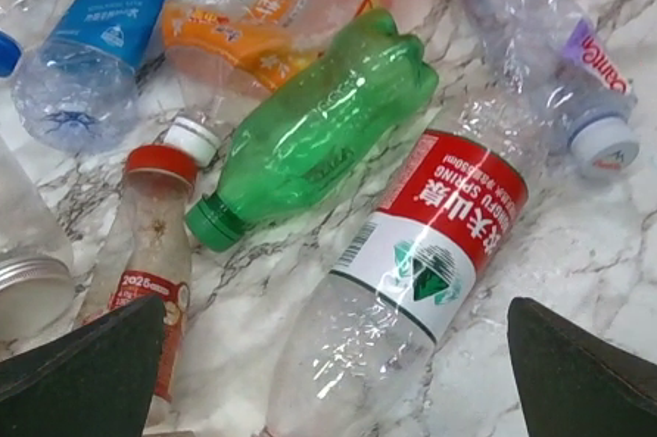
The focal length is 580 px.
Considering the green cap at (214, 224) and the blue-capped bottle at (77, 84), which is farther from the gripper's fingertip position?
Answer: the blue-capped bottle
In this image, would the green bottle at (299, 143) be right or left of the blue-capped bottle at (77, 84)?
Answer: right
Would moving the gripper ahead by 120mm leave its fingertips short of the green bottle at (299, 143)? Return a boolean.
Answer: true
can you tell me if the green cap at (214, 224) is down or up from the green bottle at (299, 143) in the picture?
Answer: down
